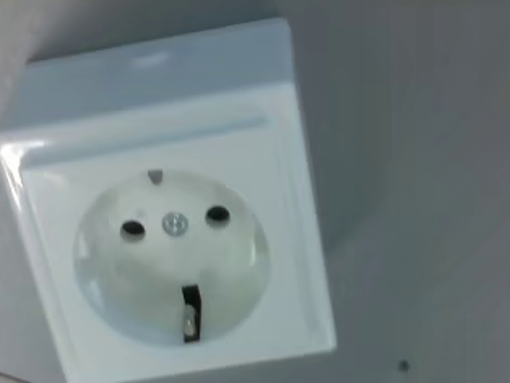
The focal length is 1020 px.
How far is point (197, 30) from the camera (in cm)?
22.8
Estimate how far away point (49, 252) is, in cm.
20.2
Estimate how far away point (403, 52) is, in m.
0.231
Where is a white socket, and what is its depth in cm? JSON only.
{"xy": [155, 163], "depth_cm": 19.1}
